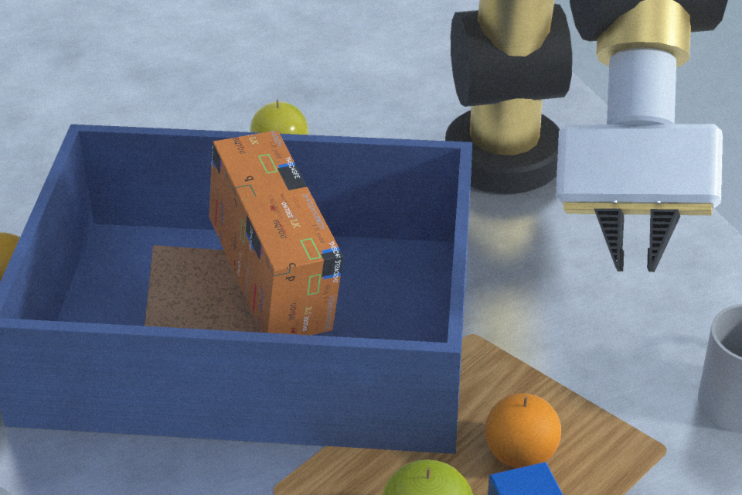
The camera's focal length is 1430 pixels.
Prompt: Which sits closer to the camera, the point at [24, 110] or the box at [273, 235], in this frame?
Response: The box at [273, 235], by the look of it.

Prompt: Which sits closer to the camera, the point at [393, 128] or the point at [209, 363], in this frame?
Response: The point at [209, 363], by the look of it.

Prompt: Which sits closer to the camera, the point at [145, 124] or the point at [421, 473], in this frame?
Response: The point at [421, 473], by the look of it.

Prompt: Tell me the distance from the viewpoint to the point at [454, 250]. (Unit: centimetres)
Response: Roughly 126 centimeters.

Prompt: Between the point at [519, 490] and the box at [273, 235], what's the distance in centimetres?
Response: 29 centimeters

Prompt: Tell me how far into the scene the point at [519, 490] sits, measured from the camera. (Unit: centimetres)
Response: Roughly 114 centimeters from the viewpoint.

